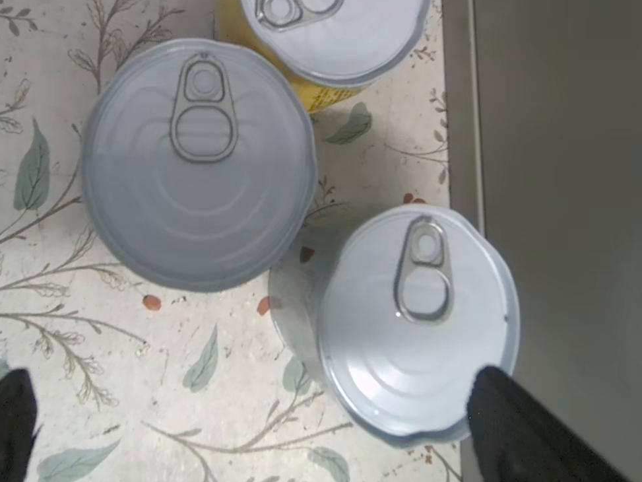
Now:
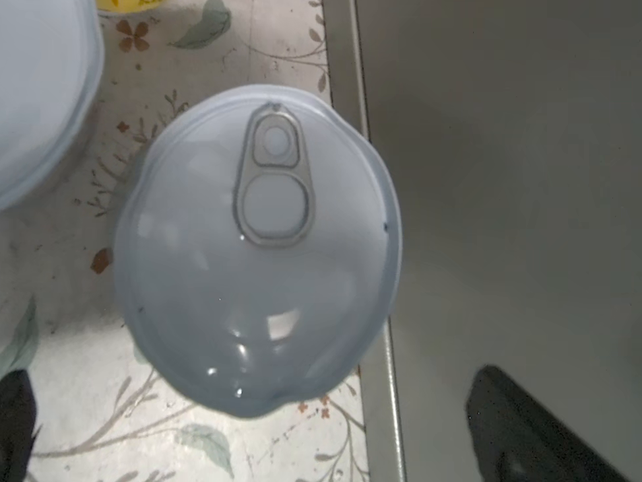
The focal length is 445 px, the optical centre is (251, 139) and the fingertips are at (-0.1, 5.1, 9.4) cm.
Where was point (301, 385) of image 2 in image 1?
[432, 431]
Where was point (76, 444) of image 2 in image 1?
[237, 445]
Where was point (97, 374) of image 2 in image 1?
[255, 393]
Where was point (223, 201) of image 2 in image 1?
[387, 286]
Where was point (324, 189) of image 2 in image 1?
[461, 284]
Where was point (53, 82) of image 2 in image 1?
[282, 197]
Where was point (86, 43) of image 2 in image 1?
[307, 171]
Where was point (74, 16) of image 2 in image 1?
[300, 153]
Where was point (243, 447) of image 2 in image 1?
[360, 474]
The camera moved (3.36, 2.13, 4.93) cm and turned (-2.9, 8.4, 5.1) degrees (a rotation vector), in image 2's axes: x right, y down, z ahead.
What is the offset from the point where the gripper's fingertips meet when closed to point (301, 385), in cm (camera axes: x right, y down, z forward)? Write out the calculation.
Same point in image 1: (432, 431)
Lens distortion: small
With the camera's turn undone = (432, 431) rotated by (2.9, -8.4, -5.1) degrees = (378, 374)
Parallax in x = 378 - 301 = 77 px
Pixels from centre = 378 - 251 = 127 px
Depth = (focal length × move right - pixels from centre × move ahead) / parallax = (445 × 3.36 - 127 × 4.93) / 77 = (1495.2 - 626.11) / 77 = 869.09 / 77 = 11.3 cm
Right of the camera ≈ 1.3 cm
Down from the camera ≈ 5.8 cm
Offset = (right, down, depth) - fingertips = (1.3, 5.8, 11.3) - (-0.1, 5.1, 9.4) = (1.4, 0.7, 1.9) cm
Between the fingers? maybe
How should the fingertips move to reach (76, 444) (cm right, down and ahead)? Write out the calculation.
Same point in image 1: (237, 445)
Lens distortion: small
With the camera's turn undone = (237, 445) rotated by (2.9, -8.4, -5.1) degrees = (198, 419)
Parallax in x = 198 - 76 = 122 px
Pixels from centre = 198 - 251 = -53 px
Depth = (focal length × move right - pixels from centre × move ahead) / parallax = (445 × 3.36 - (-53) × 4.93) / 122 = (1495.2 - (-261.29)) / 122 = 1756.49 / 122 = 14.4 cm
Right of the camera ≈ -5.7 cm
Down from the camera ≈ 9.2 cm
Offset = (right, down, depth) - fingertips = (-5.7, 9.2, 14.4) - (-0.1, 5.1, 9.4) = (-5.6, 4.1, 5.0) cm
Between the fingers? no
